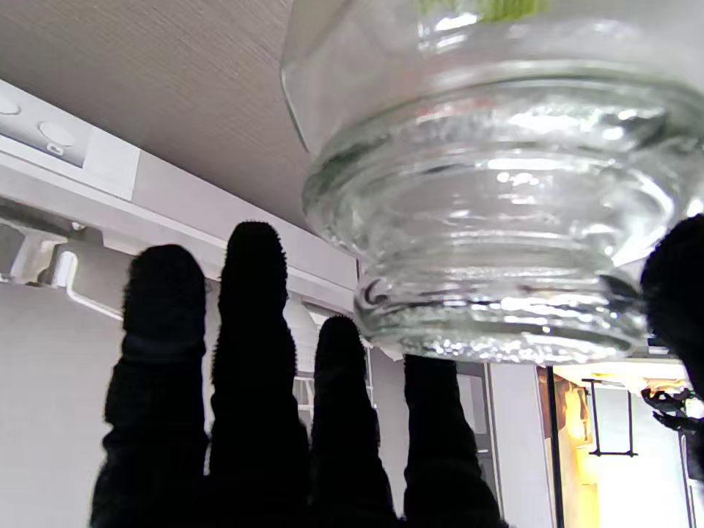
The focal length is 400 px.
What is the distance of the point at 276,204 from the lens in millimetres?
438

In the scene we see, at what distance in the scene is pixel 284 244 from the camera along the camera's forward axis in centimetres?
47.3

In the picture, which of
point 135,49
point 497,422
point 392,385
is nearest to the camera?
point 135,49

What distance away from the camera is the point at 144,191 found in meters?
0.348

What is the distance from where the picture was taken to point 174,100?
284 mm

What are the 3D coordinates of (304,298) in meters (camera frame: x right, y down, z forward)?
(-0.057, 0.042, 0.478)

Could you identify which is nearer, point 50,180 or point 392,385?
point 50,180

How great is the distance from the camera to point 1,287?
0.249 meters

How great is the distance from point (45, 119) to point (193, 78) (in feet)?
0.451

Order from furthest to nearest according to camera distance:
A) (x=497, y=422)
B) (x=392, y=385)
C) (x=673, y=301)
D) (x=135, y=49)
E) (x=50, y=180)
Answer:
(x=497, y=422)
(x=392, y=385)
(x=50, y=180)
(x=135, y=49)
(x=673, y=301)

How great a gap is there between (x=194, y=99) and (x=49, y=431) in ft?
0.828

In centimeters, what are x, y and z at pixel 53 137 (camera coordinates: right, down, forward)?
(-23.5, -10.0, 29.3)

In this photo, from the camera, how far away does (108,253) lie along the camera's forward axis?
0.311 metres

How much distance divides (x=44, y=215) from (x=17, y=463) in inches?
6.50

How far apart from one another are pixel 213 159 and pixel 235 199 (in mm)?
73

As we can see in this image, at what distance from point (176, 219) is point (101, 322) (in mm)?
117

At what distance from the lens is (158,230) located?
1.159 feet

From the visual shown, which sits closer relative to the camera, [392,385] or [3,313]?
[3,313]

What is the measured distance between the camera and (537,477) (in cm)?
92.9

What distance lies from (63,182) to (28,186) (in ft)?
0.086

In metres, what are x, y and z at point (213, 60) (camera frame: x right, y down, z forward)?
(-0.088, -0.130, 0.247)

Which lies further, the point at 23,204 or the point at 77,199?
the point at 77,199

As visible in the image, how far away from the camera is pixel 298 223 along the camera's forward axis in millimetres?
482
